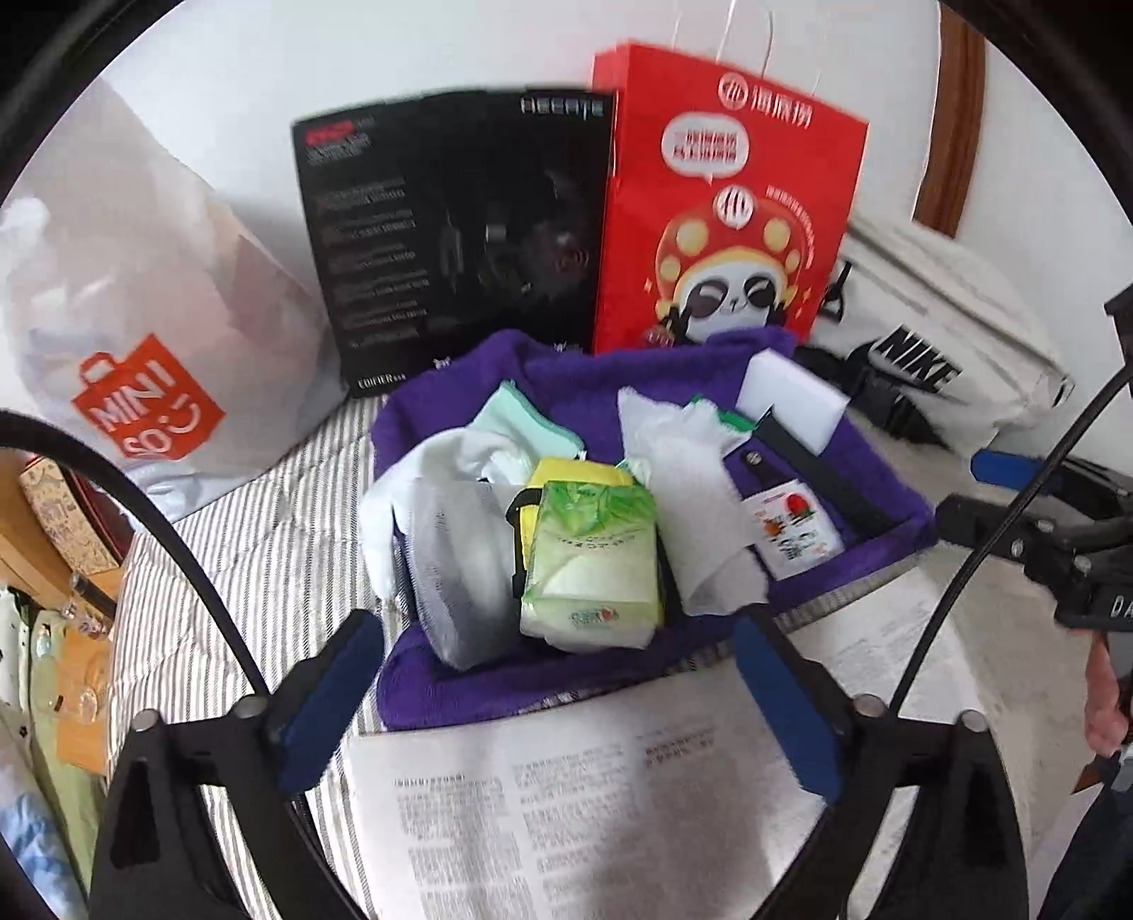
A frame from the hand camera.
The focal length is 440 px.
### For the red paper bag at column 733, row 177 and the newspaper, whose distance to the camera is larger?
The red paper bag

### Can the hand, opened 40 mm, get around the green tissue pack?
No

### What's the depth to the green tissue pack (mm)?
Around 165 mm

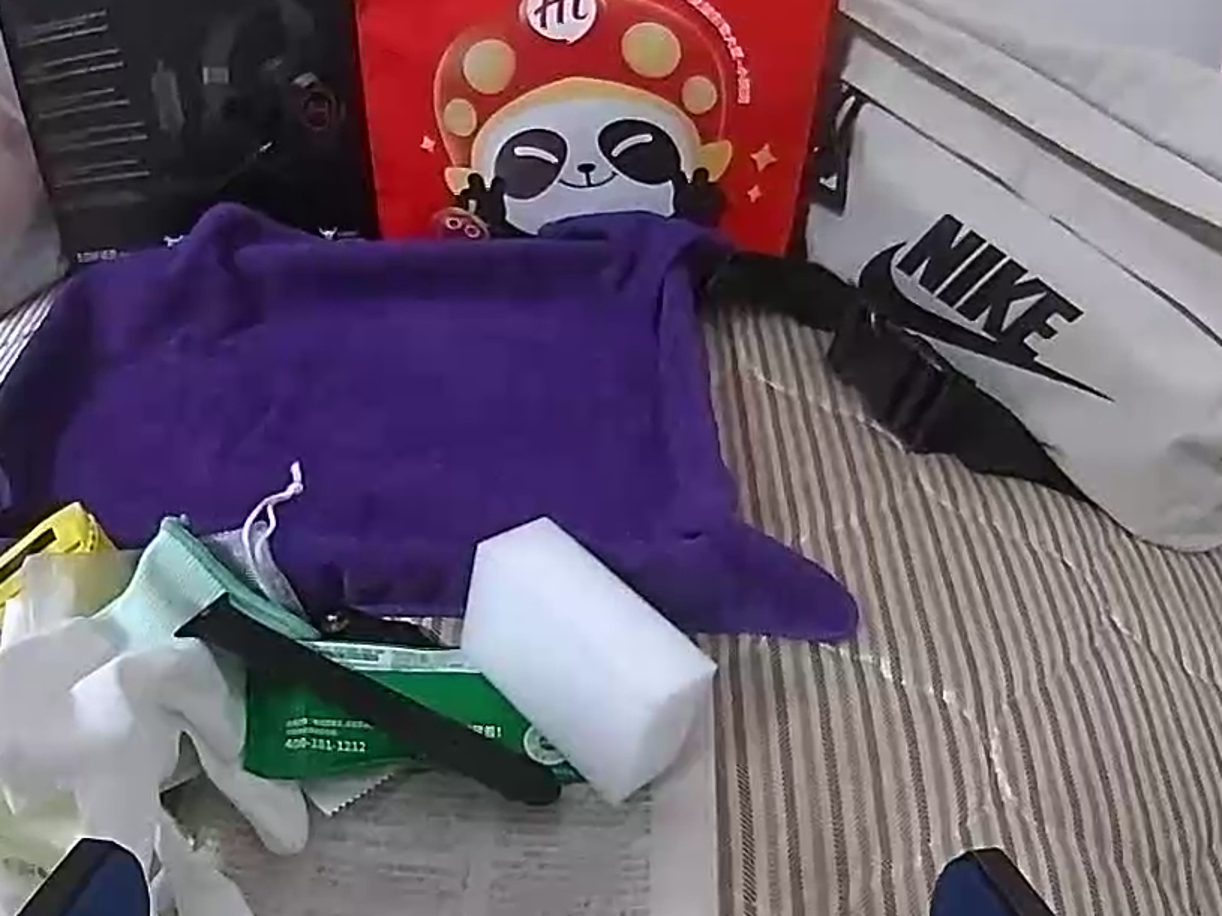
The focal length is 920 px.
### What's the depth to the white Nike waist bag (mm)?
Around 315 mm

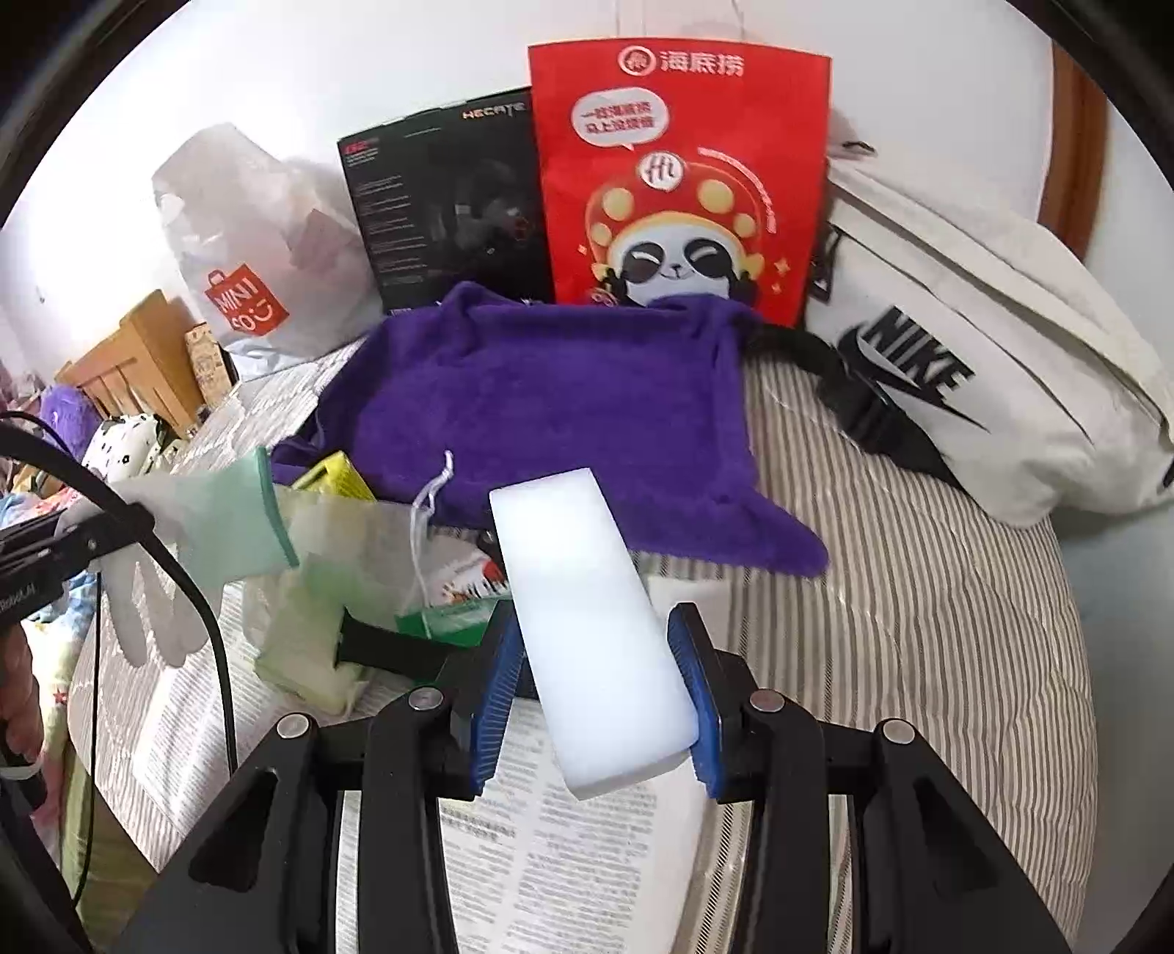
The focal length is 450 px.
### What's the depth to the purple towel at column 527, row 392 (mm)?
Around 347 mm

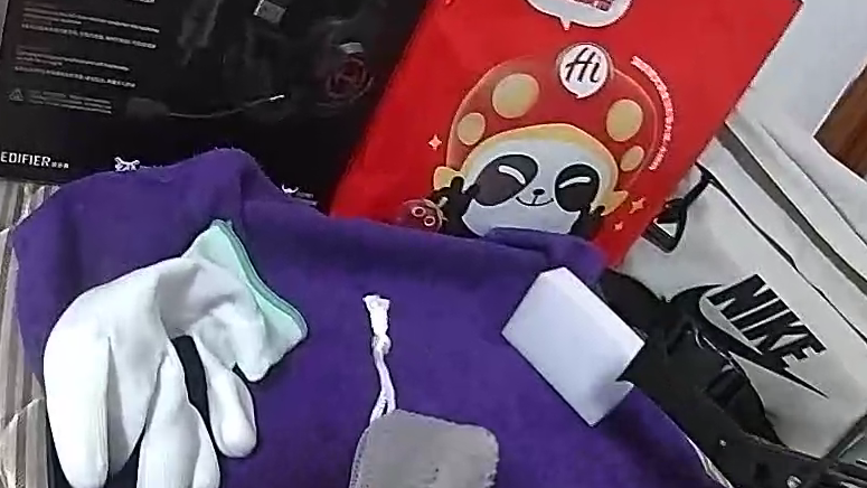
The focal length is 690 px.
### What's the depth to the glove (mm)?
Around 220 mm

